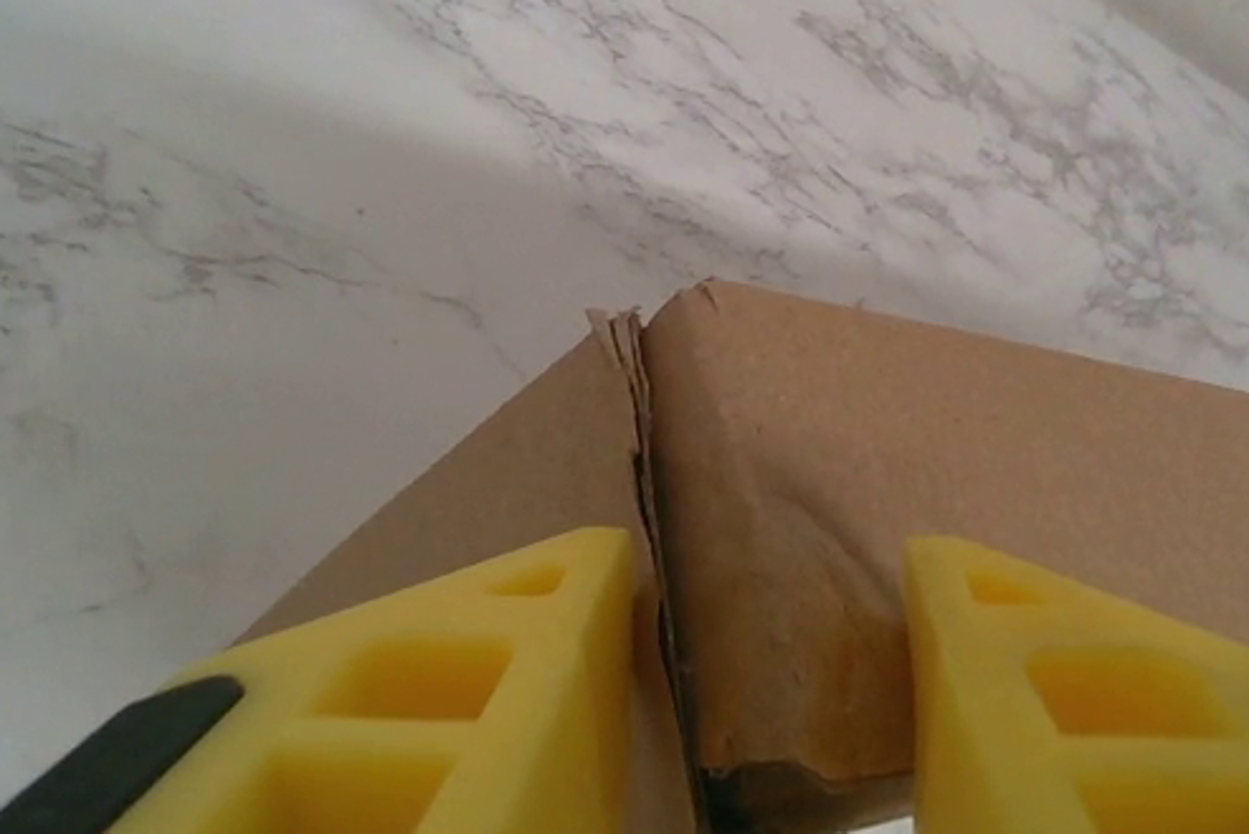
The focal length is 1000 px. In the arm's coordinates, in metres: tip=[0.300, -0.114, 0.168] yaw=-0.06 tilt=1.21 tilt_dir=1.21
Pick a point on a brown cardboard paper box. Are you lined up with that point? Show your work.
Brown cardboard paper box: at (768, 434)
Where the gripper would land, going straight down: (766, 586)
Error right in the picture ≈ -0.001 m
Error up in the picture ≈ 0.016 m
Picture right, in the arm's axes = (cos(yaw), sin(yaw)) = (cos(-0.06), sin(-0.06)) = (0.998, -0.060)
Picture up, in the arm's axes = (-sin(yaw), cos(yaw)) = (0.060, 0.998)
Move = error right × picture right + error up × picture up = -0.001 × (0.998, -0.060) + 0.016 × (0.060, 0.998) = (0.000, 0.016) m
Goal = tip + move = (0.300, -0.114) + (0.000, 0.016) = (0.300, -0.098) m
Distance to move = √(0.000² + 0.016²) = 0.016 m
Lined up (within 0.02 m)? 0.016 < 0.02, so yes
